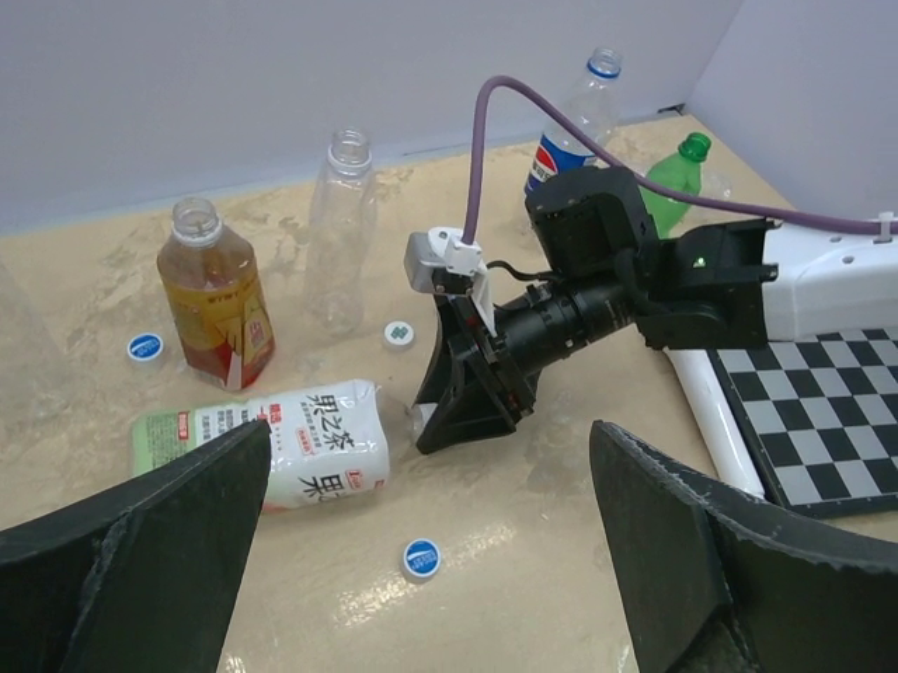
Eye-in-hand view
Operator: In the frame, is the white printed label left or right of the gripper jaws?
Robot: left
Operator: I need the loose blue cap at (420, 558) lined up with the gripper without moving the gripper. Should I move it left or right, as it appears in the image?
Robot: right
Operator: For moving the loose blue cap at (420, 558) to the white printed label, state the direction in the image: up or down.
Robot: up
